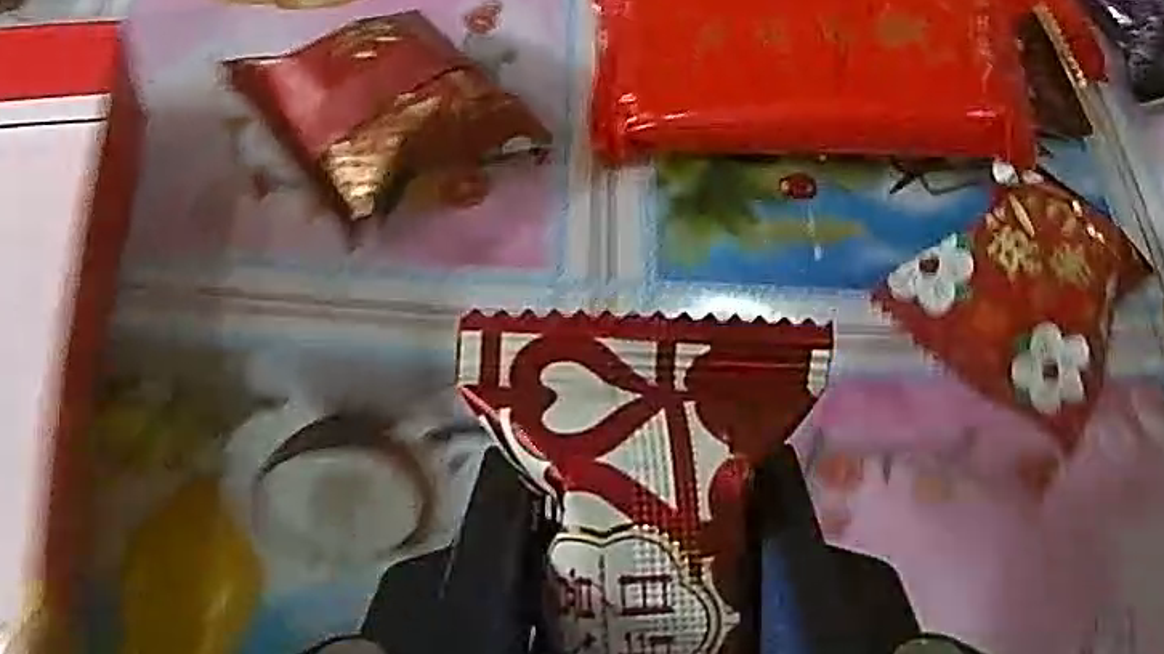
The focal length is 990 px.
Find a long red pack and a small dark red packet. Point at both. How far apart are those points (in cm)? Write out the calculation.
Long red pack: at (807, 61), depth ≈ 22.2 cm
Small dark red packet: at (390, 109), depth ≈ 20.2 cm
Gap across the image ≈ 9.2 cm
Depth gap = 22.2 − 20.2 = 2.0 cm
Straight-line distance = √(gap across the image² + depth gap²) = √(9.2² + 2.0²) = 9.4 cm
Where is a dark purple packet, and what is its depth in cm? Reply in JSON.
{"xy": [1151, 29], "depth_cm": 26.5}
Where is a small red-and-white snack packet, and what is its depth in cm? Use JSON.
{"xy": [638, 454], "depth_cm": 10.2}
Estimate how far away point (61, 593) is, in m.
0.131
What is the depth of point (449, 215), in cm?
21.6
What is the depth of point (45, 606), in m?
0.123
